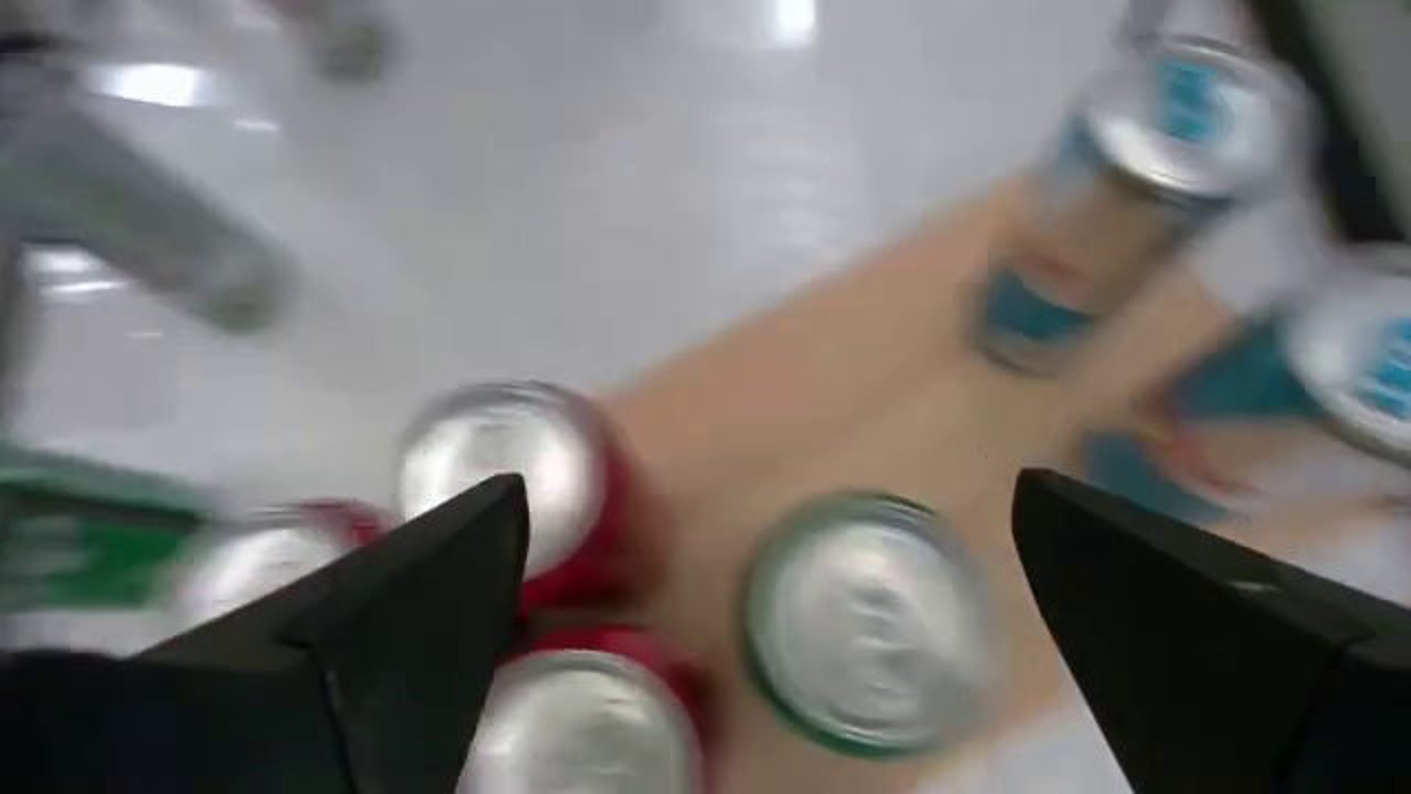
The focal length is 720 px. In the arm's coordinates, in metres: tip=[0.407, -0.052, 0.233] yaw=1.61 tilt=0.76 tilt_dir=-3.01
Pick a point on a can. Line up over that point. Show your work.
Can: at (865, 620)
Spot straight below the gripper: (775, 585)
Error right in the image ≈ 0.021 m
Error up in the image ≈ -0.009 m
Image right, in the arm's axes = (cos(yaw), sin(yaw)) = (cos(1.61), sin(1.61)) = (-0.039, 0.999)
Image up, in the arm's axes = (-sin(yaw), cos(yaw)) = (-0.999, -0.039)
Move = error right × image right + error up × image up = 0.021 × (-0.039, 0.999) + (-0.009) × (-0.999, -0.039) = (0.008, 0.021) m
Target = tip + move = (0.407, -0.052) + (0.008, 0.021) = (0.415, -0.031) m
Distance to move = √(0.008² + 0.021²) = 0.022 m
Lined up before moving (within 0.02 m)? 0.022 ≥ 0.02, so no
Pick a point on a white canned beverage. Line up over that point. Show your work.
White canned beverage: at (1275, 426)
Spot straight below the gripper: (775, 585)
Error right in the image ≈ 0.131 m
Error up in the image ≈ 0.038 m
Image right, in the arm's axes = (cos(yaw), sin(yaw)) = (cos(1.61), sin(1.61)) = (-0.039, 0.999)
Image up, in the arm's axes = (-sin(yaw), cos(yaw)) = (-0.999, -0.039)
Move = error right × image right + error up × image up = 0.131 × (-0.039, 0.999) + 0.038 × (-0.999, -0.039) = (-0.043, 0.129) m
Target = tip + move = (0.407, -0.052) + (-0.043, 0.129) = (0.364, 0.077) m
Distance to move = √((-0.043)² + 0.129²) = 0.136 m
Lined up before moving (within 0.02 m)? 0.136 ≥ 0.02, so no
